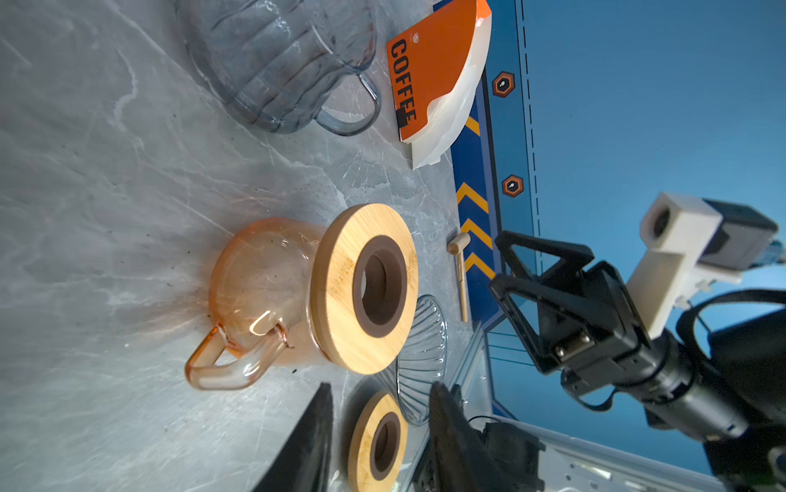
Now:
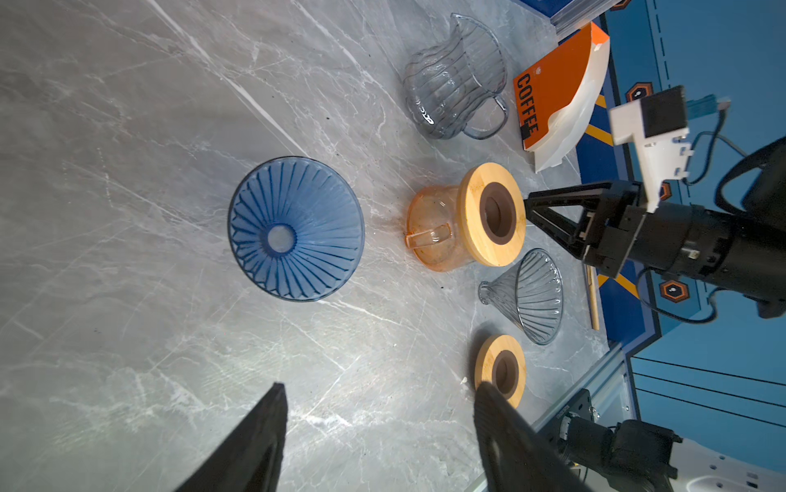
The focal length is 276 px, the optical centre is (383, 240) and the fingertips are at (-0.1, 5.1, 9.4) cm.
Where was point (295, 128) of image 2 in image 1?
out of view
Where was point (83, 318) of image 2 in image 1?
out of view
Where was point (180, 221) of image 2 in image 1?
out of view
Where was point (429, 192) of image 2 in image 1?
[259, 228]
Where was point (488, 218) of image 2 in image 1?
[366, 292]
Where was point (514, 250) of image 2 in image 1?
[402, 335]
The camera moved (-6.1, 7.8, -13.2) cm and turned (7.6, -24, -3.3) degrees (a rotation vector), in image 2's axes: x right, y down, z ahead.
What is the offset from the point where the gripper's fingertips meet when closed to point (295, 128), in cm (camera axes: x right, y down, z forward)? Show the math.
Match in image 1: out of view, so can't triangulate
Depth by eye ≈ 27.8 cm
Right of the camera ≈ -8.8 cm
Down from the camera ≈ -10.5 cm
Offset = (right, down, depth) − fingertips = (-8.8, -10.5, 27.8) − (-0.1, 5.1, 9.4) = (-8.7, -15.6, 18.4) cm
Would the fingertips close on that exact spot? no
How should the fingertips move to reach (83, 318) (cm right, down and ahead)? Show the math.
Match in image 1: out of view, so can't triangulate
Depth by eye ≈ 18.6 cm
Right of the camera ≈ -20.3 cm
Down from the camera ≈ 4.9 cm
Offset = (right, down, depth) − fingertips = (-20.3, 4.9, 18.6) − (-0.1, 5.1, 9.4) = (-20.2, -0.2, 9.2) cm
Would the fingertips close on that exact spot? no
